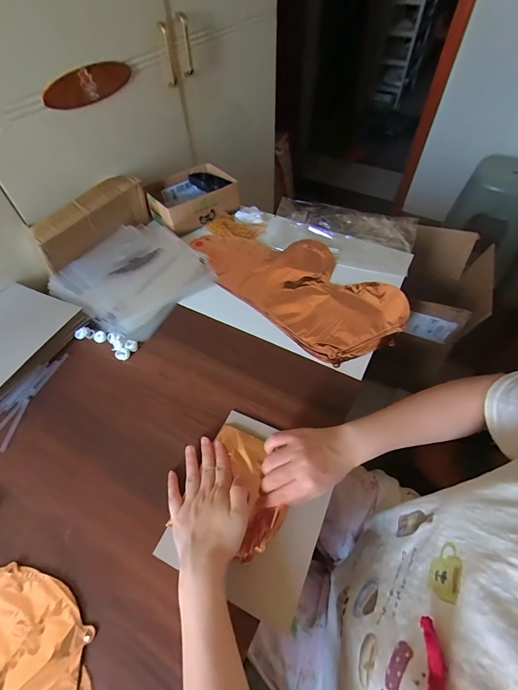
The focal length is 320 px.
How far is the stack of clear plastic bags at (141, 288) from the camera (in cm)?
62.5
